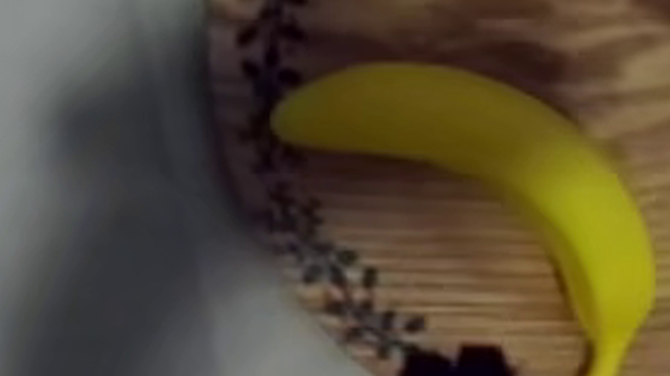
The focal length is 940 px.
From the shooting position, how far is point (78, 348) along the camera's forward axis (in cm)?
30.4

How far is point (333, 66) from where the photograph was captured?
0.29 m

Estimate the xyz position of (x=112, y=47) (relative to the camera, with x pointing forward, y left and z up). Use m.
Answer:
(0.287, 0.071, 0.043)

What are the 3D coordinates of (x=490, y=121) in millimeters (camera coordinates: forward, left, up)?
(266, -45, 19)

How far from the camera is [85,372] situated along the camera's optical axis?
306 millimetres

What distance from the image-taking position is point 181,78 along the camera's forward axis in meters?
0.29

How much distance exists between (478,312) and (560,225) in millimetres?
47

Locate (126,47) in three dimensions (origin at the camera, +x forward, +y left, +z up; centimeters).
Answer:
(28.7, 6.6, 4.3)

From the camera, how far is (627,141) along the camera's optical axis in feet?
1.00

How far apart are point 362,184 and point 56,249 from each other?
0.337 feet

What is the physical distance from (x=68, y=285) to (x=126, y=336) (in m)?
0.03

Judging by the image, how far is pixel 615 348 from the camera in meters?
0.30

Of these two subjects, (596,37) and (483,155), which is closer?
(483,155)

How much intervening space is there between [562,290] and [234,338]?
0.11 metres

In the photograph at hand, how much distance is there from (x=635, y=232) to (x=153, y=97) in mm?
156

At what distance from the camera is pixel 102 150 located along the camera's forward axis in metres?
0.29

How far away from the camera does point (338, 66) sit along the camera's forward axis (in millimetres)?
290

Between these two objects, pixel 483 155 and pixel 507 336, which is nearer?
pixel 483 155

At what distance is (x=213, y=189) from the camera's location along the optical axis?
298 millimetres

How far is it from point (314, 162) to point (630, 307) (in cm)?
11.0
